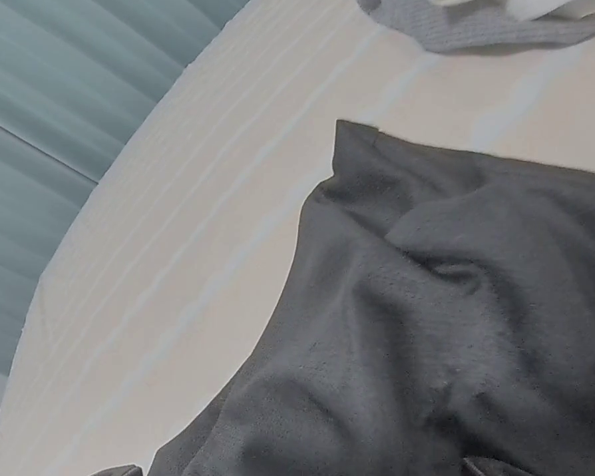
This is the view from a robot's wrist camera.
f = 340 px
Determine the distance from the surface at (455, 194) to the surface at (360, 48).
19.3 cm

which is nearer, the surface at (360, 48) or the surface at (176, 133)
the surface at (360, 48)

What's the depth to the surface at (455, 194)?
12.2 cm

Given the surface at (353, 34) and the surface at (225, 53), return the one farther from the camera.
the surface at (225, 53)

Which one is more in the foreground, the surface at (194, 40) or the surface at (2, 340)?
the surface at (194, 40)

